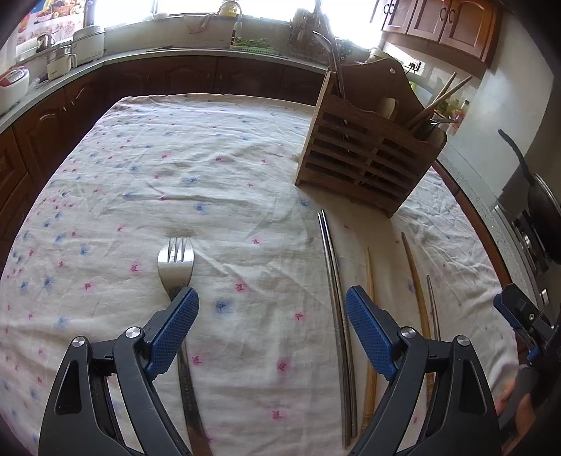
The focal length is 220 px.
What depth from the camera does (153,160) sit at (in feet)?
0.75

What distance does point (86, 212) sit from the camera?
0.16 m

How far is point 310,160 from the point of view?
0.742ft

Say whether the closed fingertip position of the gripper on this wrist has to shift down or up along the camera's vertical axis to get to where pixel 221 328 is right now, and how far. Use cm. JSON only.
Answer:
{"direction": "down", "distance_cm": 3.3}

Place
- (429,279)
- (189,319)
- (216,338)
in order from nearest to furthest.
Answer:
(189,319) < (216,338) < (429,279)

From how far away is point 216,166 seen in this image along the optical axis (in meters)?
0.24

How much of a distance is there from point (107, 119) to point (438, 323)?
59.5 centimetres

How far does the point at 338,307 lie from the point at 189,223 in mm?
147

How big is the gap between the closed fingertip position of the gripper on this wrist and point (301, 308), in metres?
0.05

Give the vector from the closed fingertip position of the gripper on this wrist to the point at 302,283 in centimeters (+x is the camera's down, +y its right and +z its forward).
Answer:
(0.9, 2.7, 4.2)

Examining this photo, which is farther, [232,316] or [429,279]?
[429,279]

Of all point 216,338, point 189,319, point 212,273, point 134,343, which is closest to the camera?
point 134,343

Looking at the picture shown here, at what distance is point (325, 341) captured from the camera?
144 millimetres

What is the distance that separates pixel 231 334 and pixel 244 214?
11.1 centimetres

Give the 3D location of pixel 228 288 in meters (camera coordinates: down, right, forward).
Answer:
(0.044, -0.031, 0.157)

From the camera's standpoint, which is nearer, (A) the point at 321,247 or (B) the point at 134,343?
(B) the point at 134,343

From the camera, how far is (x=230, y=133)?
30.0 cm

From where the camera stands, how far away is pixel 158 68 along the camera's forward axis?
79.9 cm

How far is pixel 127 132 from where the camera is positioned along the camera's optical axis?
26.2 cm

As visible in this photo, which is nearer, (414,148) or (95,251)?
(95,251)

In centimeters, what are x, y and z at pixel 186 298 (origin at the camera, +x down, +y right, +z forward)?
(3.4, -4.2, 10.0)

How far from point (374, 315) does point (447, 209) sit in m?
0.41

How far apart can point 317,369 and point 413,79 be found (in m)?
1.74

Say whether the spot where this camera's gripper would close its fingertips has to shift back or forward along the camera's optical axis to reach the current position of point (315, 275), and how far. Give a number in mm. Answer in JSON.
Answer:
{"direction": "forward", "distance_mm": 50}

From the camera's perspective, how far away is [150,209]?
185 mm

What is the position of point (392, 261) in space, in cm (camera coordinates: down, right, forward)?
(3.4, 13.6, 21.1)

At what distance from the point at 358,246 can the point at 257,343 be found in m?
0.14
